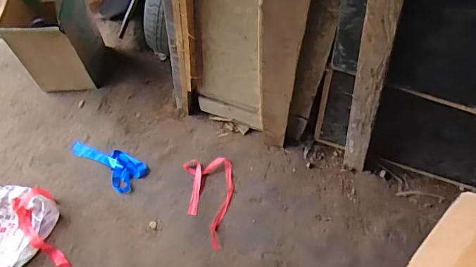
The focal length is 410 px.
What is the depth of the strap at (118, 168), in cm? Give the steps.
Edges: (74, 141), (131, 190)
Real span ≈ 25.7 cm
Span in the image = sqrt((131 - 74)^2 + (190 - 141)^2) = 75 px
Depth = focal length * real span / span in the image = 410 * 25.7 / 75 = 140.5 cm
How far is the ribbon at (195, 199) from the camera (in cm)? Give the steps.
Edges: (209, 163), (218, 249)
Real span ≈ 27.6 cm
Span in the image = sqrt((218 - 209)^2 + (249 - 163)^2) = 86 px
Depth = focal length * real span / span in the image = 410 * 27.6 / 86 = 131.6 cm
